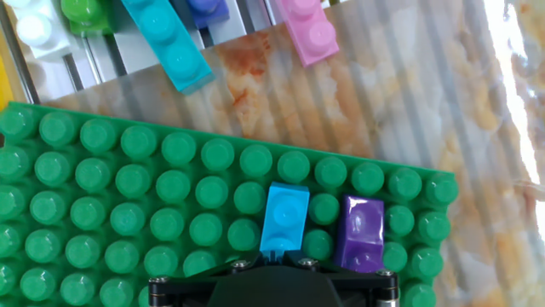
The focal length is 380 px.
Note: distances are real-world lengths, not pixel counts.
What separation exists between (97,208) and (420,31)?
1.057 ft

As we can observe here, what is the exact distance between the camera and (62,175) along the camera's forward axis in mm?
305

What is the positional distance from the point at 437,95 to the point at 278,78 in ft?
0.49

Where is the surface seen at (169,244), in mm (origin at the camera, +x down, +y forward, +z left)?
(72, 325, 89)

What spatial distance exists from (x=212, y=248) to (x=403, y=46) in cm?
25.1

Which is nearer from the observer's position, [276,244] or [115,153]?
[276,244]

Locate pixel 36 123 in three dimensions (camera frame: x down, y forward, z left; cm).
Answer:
(-2.8, 30.6, 19.0)

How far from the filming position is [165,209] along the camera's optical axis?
0.32 m

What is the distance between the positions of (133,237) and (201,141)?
0.324ft

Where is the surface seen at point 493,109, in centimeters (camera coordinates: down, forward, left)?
(-4.7, 36.6, -20.6)

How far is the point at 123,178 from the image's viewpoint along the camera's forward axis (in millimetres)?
308

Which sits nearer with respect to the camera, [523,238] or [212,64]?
[212,64]

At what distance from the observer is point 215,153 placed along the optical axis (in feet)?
1.01

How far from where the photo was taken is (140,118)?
0.35 metres

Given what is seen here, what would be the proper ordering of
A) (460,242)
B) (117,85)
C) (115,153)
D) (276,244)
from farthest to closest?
(460,242), (117,85), (115,153), (276,244)

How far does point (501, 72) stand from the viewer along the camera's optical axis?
36.4cm

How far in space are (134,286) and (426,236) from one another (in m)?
0.25

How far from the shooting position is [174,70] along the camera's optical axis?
0.957 feet

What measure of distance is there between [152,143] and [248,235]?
10.7cm

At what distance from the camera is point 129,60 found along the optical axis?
343 millimetres

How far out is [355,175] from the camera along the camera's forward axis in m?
0.32

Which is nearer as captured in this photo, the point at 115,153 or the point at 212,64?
the point at 115,153

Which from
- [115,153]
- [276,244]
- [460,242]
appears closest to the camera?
[276,244]
